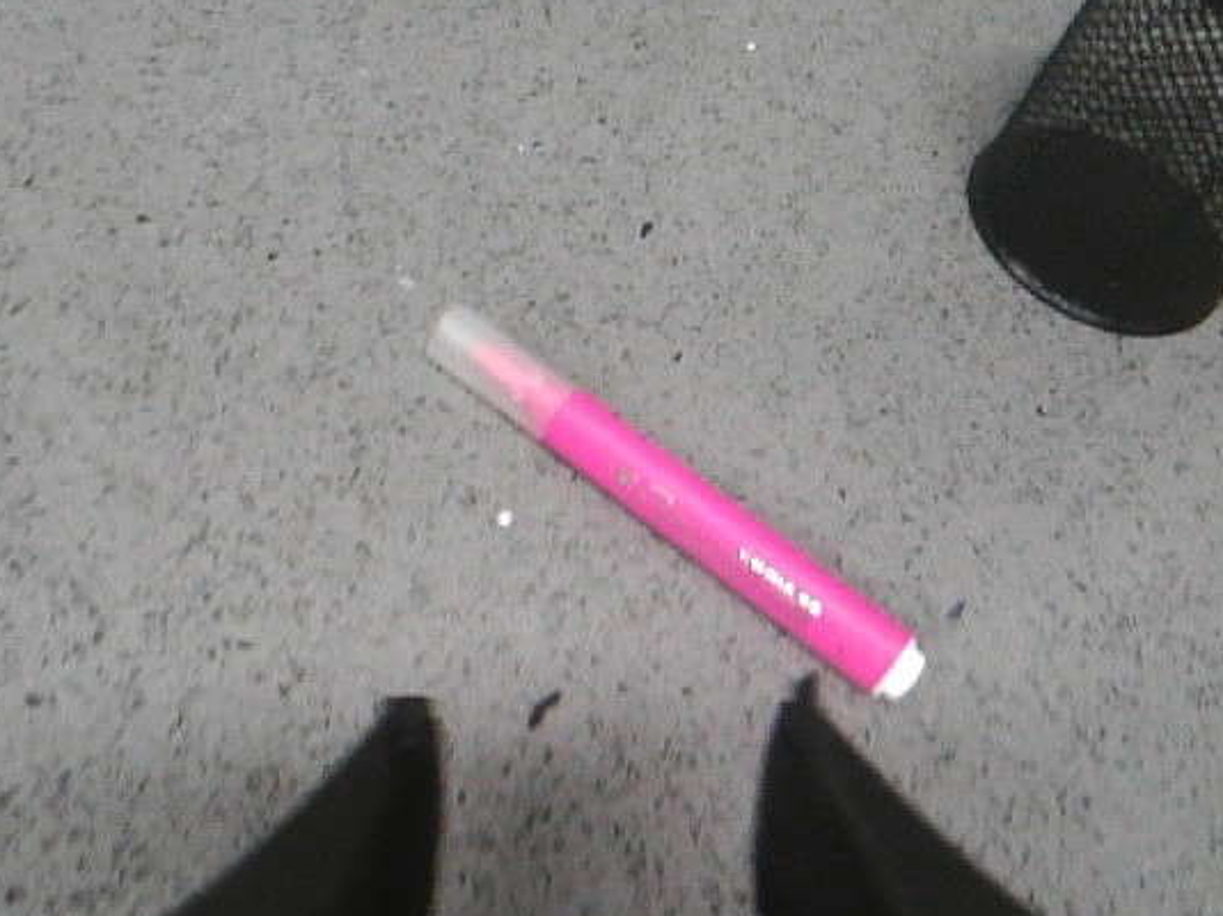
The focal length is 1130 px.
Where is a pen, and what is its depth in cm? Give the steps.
Pixel: (672, 502)
Edges: (434, 327), (917, 683)
Size in the image = sqrt((917 - 434)^2 + (683 - 327)^2) = 600 px
Real size: about 13.4 cm
Depth = focal length * real size / size in the image = 1130 * 13.4 / 600 = 25.2 cm
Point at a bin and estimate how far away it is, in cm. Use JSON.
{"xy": [1153, 147], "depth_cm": 28.6}
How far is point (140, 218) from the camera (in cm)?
27.6
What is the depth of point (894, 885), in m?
0.080
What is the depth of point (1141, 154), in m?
0.289
